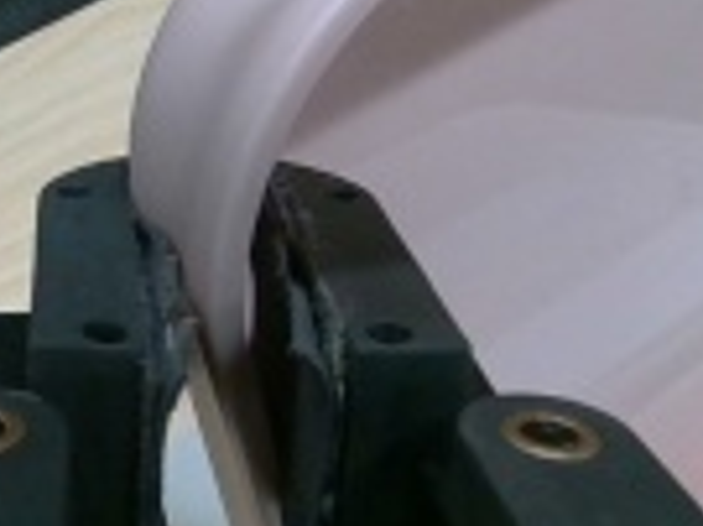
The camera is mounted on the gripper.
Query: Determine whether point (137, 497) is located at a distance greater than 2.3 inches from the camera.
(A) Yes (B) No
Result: A
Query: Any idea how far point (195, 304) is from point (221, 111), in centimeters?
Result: 1.6 centimeters
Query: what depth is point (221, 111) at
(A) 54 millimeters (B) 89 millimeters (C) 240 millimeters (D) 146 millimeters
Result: B
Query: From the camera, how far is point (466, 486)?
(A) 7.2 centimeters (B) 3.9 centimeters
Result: A
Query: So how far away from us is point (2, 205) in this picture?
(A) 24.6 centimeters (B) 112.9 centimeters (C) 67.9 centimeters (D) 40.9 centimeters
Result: D
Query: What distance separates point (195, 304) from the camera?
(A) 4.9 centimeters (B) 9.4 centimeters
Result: B
